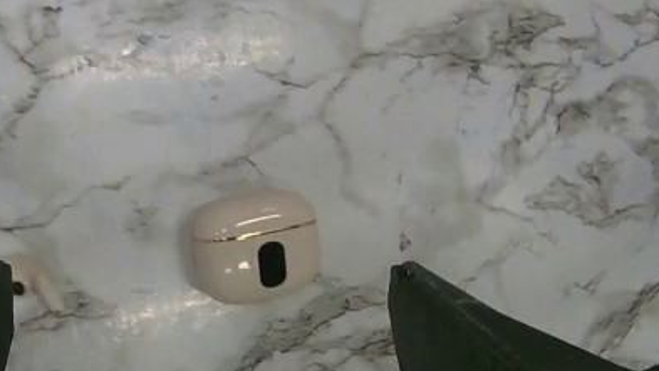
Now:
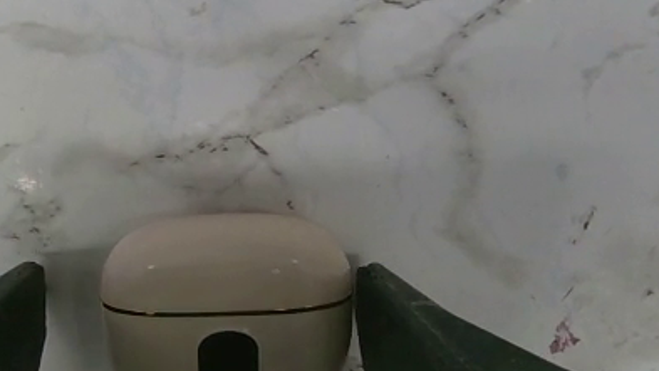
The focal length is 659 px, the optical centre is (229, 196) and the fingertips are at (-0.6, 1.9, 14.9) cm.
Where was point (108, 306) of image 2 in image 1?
[205, 241]
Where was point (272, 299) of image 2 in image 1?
[285, 223]
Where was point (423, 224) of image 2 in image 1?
[330, 191]
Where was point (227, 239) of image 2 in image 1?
[255, 201]
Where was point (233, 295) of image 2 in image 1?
[267, 224]
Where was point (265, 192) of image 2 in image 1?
[257, 184]
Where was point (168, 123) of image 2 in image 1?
[207, 154]
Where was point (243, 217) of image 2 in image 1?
[252, 196]
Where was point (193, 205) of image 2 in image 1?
[224, 196]
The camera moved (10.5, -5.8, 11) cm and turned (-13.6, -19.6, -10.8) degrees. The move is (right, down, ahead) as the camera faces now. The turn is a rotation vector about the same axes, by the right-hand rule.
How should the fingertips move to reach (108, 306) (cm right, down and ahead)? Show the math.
Same point in image 1: (205, 241)
Lens distortion: small
Without the rotation = (205, 241) rotated by (13.6, 19.6, 10.8) degrees = (445, 98)
Parallax in x = 445 - 108 = 337 px
Pixels from centre = 445 - 229 = 216 px
Depth = (focal length * move right - pixels from centre * move ahead) / parallax = (659 * 10.5 - 216 * 11) / 337 = (6919.5 - 2376) / 337 = 4543.5 / 337 = 13.5 cm
Right of the camera = (x - centre x) * depth / focal length = (108 - 229) * 13.5 / 659 = -2.5 cm
Down from the camera = (y - centre y) * depth / focal length = (306 - 196) * 13.5 / 659 = 2.3 cm
Offset = (right, down, depth) - fingertips = (-2.5, 2.3, 13.5) - (-0.6, 1.9, 14.9) = (-1.9, 0.4, -1.4) cm
Between the fingers? yes
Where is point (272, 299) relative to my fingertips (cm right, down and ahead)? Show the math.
Same point in image 1: (285, 223)
Lens distortion: small
Without the rotation = (285, 223) rotated by (13.6, 19.6, 10.8) degrees = (540, 94)
Parallax in x = 540 - 272 = 268 px
Pixels from centre = 540 - 229 = 311 px
Depth = (focal length * move right - pixels from centre * move ahead) / parallax = (659 * 10.5 - 311 * 11) / 268 = (6919.5 - 3421) / 268 = 3498.5 / 268 = 13.1 cm
Right of the camera = (x - centre x) * depth / focal length = (272 - 229) * 13.1 / 659 = 0.9 cm
Down from the camera = (y - centre y) * depth / focal length = (299 - 196) * 13.1 / 659 = 2.0 cm
Offset = (right, down, depth) - fingertips = (0.9, 2.0, 13.1) - (-0.6, 1.9, 14.9) = (1.5, 0.1, -1.8) cm
Between the fingers? maybe
